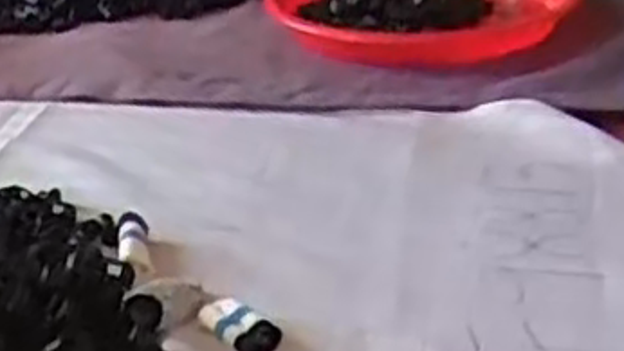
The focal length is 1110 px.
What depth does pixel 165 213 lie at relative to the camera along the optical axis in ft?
2.057

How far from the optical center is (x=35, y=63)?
2.725 feet

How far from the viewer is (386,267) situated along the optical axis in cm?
56.2

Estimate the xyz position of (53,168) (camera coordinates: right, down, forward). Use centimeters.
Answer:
(-16.3, -0.4, 69.5)

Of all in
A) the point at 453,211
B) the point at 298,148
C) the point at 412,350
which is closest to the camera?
the point at 412,350

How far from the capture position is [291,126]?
2.311 feet

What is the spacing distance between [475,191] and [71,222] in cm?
22.3

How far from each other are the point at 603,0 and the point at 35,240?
414 mm

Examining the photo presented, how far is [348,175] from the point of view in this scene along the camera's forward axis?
63.8cm

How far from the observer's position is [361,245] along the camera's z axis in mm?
581

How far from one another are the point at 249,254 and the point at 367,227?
0.064m

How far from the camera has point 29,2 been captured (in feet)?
3.018

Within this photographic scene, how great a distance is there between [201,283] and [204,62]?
0.268m

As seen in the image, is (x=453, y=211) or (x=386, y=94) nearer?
(x=453, y=211)

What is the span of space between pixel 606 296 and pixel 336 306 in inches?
4.98

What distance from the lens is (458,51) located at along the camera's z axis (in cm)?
72.1

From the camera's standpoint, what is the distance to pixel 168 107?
29.56 inches

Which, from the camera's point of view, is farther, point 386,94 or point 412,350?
point 386,94

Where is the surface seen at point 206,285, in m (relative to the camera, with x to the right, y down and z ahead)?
(-0.054, 0.056, 0.569)

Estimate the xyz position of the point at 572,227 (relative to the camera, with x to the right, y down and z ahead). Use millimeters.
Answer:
(133, 26, 579)

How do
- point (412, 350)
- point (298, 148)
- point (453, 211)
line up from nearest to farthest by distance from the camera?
point (412, 350) → point (453, 211) → point (298, 148)

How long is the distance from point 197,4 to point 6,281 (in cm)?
43.8

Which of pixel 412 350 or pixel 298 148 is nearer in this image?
pixel 412 350
